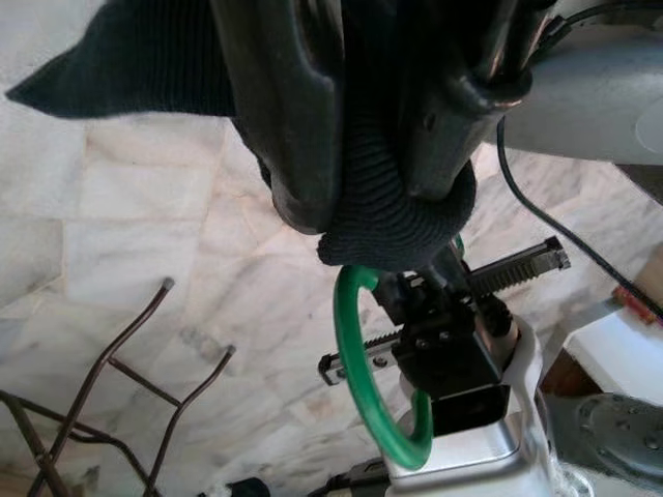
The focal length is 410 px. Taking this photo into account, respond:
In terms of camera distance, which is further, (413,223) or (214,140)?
(214,140)

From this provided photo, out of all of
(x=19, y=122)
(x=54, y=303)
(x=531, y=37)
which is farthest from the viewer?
(x=54, y=303)

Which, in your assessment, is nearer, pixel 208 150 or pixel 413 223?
pixel 413 223

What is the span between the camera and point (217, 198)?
0.927 metres

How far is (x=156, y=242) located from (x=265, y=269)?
30.4cm

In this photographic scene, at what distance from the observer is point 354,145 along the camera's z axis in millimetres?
70

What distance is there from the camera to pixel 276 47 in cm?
6.3

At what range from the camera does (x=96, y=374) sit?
36.94 inches

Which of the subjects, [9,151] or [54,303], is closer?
[9,151]

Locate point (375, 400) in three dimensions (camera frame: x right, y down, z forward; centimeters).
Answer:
(1.0, 3.3, 9.6)

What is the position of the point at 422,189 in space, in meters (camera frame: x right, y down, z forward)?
(0.016, -0.012, 0.072)

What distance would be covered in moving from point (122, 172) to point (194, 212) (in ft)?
0.567

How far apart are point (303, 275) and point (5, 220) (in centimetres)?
71.1

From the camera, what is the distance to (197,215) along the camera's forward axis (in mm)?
941

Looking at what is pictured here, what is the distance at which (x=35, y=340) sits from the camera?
1.021 m

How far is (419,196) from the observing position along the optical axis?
7.4 cm

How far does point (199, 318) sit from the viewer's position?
1189 millimetres

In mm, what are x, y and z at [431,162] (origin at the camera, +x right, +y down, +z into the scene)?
(16, -16, 67)

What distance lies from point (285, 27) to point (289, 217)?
0.036 metres

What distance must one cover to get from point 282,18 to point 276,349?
1.452 metres

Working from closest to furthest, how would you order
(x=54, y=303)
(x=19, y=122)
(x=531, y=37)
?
(x=531, y=37) < (x=19, y=122) < (x=54, y=303)

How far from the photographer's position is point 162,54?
7.9cm

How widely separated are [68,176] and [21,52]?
227 millimetres
